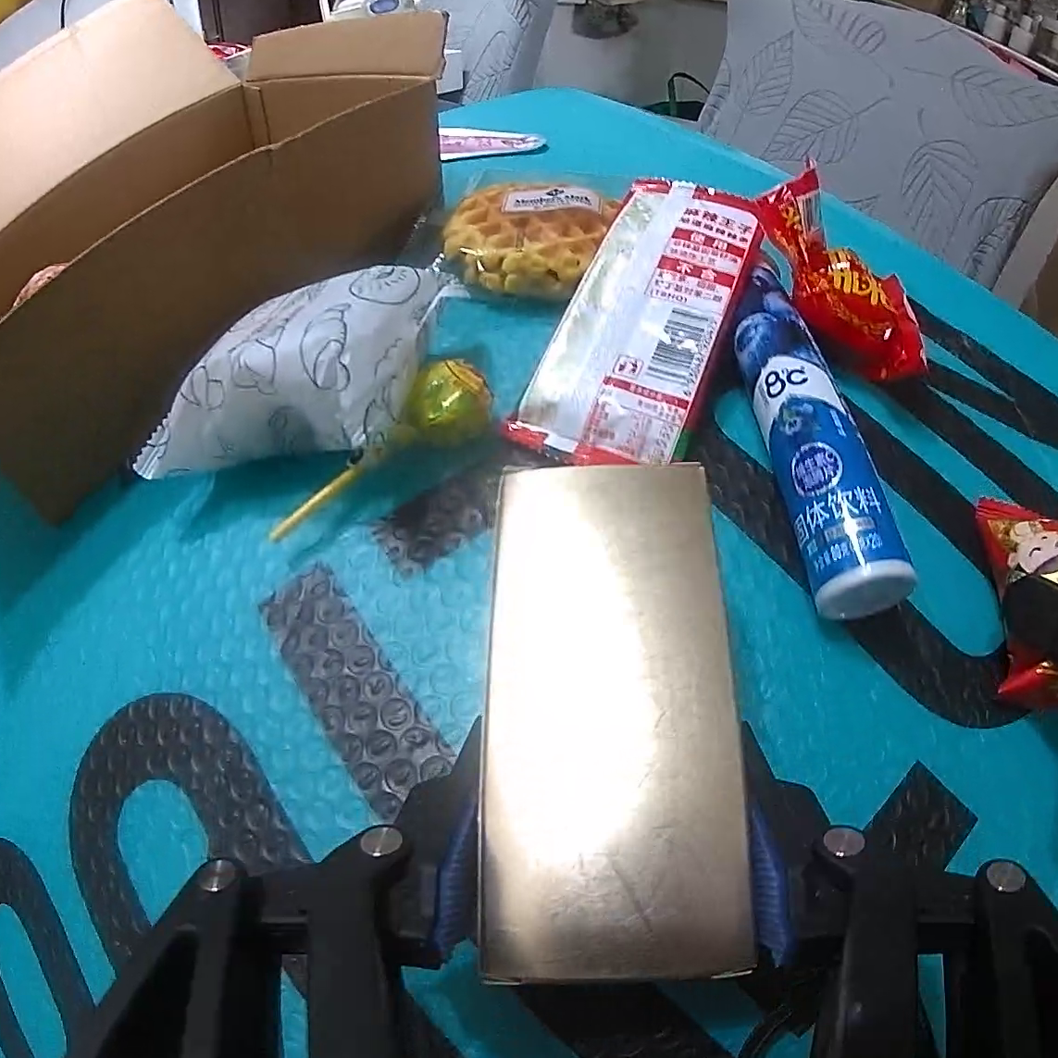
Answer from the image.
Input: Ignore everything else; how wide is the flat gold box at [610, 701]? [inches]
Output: 1.7 inches
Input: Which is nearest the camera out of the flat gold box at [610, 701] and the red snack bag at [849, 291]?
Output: The flat gold box
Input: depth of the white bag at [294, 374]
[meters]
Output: 0.133 meters
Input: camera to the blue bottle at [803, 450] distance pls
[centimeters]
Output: 15.2 centimeters
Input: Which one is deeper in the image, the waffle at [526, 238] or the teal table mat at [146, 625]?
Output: The waffle
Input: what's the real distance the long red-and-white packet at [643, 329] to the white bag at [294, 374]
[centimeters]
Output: 11.3 centimeters
